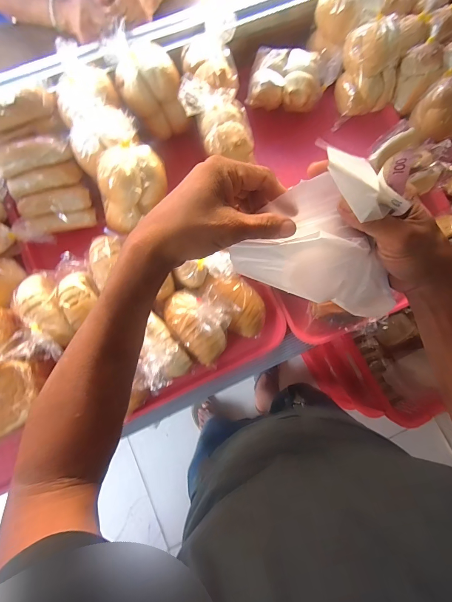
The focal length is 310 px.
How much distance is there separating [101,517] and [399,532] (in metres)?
1.295

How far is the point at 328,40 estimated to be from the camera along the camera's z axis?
2.094ft

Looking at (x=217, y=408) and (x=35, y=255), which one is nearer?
(x=35, y=255)

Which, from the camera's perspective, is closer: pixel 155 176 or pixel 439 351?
pixel 439 351

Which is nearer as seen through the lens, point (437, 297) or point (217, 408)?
point (437, 297)

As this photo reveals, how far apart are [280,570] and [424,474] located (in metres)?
0.135

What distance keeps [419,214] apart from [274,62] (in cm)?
56.5

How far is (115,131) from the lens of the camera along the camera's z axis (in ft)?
1.717

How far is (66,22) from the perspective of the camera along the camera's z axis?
630 mm

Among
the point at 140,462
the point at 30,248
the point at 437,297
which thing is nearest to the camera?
the point at 437,297

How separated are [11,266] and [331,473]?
610 millimetres

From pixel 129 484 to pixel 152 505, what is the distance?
0.403 ft

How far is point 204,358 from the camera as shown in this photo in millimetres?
539

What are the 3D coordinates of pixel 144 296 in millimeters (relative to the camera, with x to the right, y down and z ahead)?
(-68, -4, 259)

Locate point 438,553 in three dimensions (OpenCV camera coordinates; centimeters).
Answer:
(12.1, 14.4, 17.5)

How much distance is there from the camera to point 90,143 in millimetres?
512

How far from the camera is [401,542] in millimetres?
187

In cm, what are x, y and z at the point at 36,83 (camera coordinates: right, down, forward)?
(-32.1, -36.9, 52.4)

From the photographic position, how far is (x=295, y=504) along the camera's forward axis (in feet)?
0.765

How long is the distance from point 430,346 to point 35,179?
656mm

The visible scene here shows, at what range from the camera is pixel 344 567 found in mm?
178

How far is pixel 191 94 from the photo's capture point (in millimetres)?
484

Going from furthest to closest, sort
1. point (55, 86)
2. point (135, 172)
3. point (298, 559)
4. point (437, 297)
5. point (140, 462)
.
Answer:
point (140, 462)
point (55, 86)
point (135, 172)
point (437, 297)
point (298, 559)
